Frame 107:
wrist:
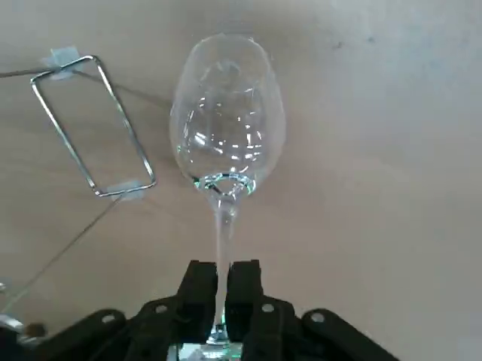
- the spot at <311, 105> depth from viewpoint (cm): 35.4
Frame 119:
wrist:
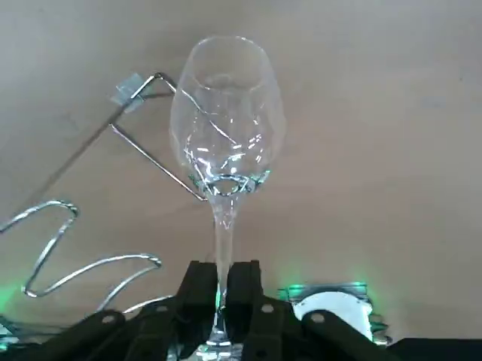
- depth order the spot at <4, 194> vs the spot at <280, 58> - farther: spot at <4, 194>
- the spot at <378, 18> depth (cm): 31.9
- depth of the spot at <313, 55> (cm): 34.9
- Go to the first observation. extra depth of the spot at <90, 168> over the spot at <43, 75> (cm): 6.2
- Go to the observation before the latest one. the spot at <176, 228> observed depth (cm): 49.3
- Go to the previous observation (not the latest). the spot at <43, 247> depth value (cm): 59.3
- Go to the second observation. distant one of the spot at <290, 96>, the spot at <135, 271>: spot at <135, 271>
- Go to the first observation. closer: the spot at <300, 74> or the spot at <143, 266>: spot at <300, 74>
